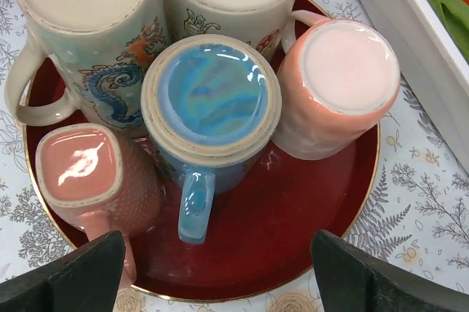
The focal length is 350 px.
Prompt: What's the along-axis gap between the gripper tips and the tray located at (252, 256)?
Response: approx. 7.4 cm

Prompt: What's the along-axis gap between the gripper tips and the mug located at (99, 34)?
Response: approx. 10.0 cm

Prompt: Do we move right or left to line up with the tray located at (252, 256)?
Response: right

Prompt: To grab the mug located at (99, 34), do I steer left or right?
Response: left

